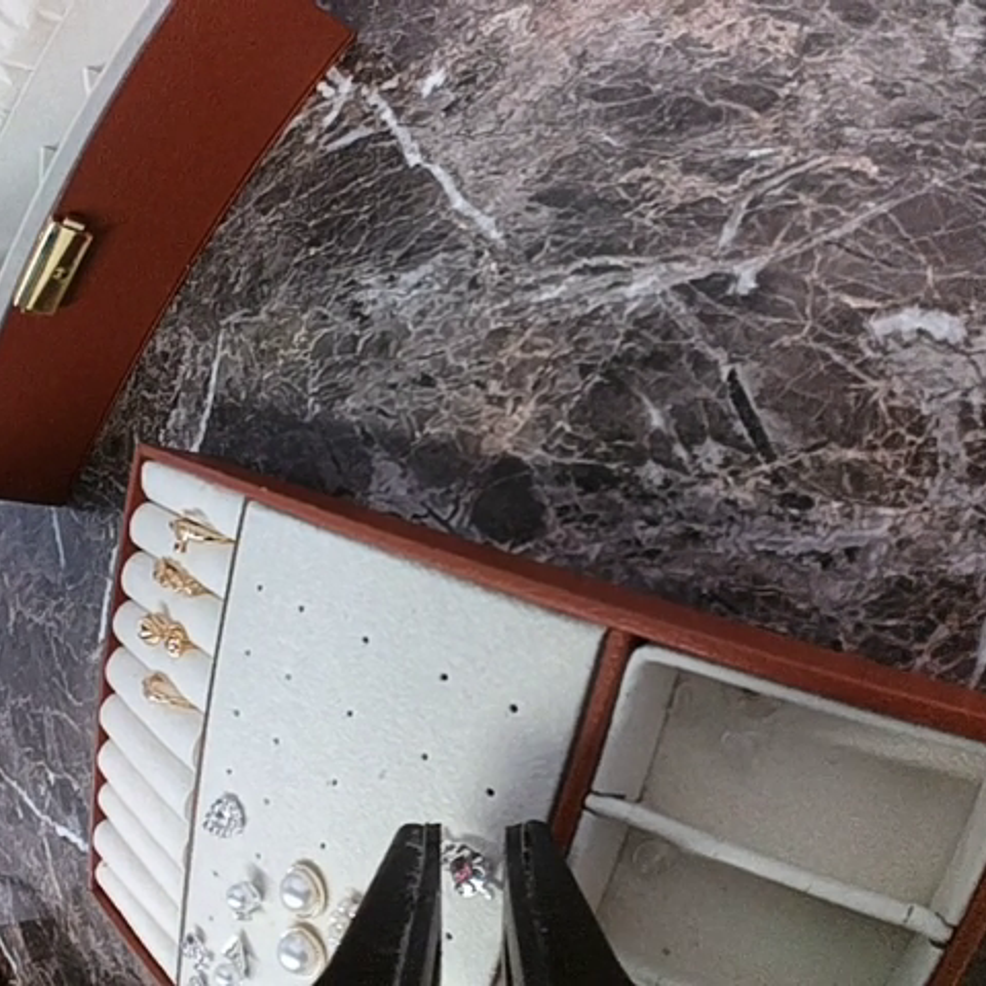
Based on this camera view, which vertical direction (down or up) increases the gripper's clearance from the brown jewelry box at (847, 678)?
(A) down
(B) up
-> A
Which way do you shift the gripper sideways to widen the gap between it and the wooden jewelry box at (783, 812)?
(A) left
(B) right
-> A
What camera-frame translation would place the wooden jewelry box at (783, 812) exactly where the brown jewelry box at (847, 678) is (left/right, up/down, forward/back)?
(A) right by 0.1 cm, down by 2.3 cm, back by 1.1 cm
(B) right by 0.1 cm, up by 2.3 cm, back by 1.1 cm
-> B
